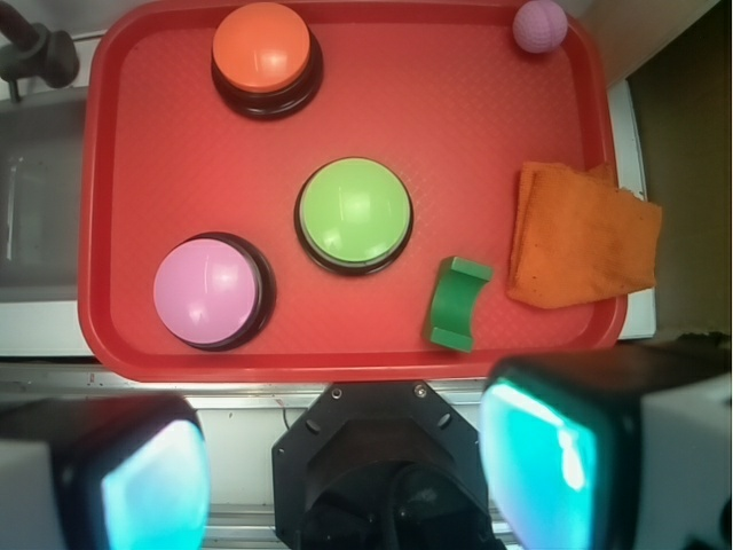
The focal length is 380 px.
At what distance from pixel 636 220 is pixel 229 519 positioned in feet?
1.240

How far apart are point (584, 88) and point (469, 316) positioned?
21.4 cm

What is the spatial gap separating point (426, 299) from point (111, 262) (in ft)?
0.800

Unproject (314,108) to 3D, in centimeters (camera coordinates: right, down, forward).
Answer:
(-2.7, -13.5, 29.4)

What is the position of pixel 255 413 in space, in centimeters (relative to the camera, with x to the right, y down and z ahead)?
(-7.0, 10.0, 28.3)

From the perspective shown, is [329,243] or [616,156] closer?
[329,243]

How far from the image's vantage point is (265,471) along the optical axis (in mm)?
281

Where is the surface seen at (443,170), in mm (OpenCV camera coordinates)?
(75, -86, 293)

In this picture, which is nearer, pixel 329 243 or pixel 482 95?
pixel 329 243

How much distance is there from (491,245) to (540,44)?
161mm

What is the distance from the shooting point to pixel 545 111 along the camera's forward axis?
0.298 meters

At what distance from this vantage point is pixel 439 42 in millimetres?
300

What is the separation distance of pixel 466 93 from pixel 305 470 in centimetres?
31.1

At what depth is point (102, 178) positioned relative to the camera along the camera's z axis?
28.0cm

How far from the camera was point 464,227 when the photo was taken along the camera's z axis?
0.291m

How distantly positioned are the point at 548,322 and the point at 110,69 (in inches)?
15.75

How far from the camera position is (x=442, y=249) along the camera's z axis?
289 millimetres

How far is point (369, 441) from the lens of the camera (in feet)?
0.745

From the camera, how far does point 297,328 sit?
28.4cm

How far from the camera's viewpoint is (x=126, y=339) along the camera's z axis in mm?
282
